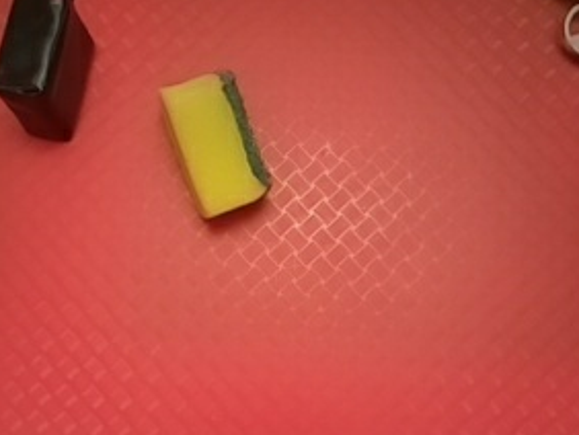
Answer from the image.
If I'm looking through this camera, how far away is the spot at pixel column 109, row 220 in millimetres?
295 mm
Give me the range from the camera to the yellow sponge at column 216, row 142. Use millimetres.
276 mm
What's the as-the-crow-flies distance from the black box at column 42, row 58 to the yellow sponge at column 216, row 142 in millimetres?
77 mm
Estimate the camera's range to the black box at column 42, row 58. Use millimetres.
273 mm
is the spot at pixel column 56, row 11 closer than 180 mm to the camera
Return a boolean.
False
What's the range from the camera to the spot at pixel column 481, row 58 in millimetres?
317 mm
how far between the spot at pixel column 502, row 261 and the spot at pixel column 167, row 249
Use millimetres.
144 mm
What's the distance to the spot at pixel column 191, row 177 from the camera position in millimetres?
278 mm
